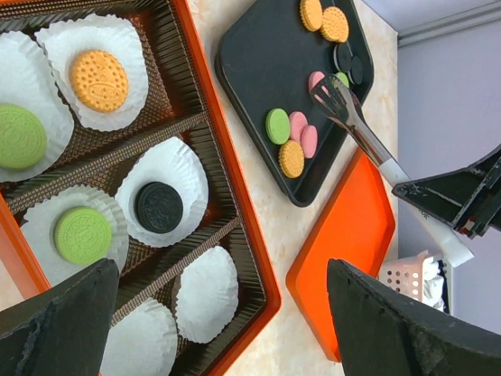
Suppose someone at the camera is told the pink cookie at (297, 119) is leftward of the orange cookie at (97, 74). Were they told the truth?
No.
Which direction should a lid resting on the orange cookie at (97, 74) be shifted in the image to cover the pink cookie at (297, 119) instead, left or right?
Right.
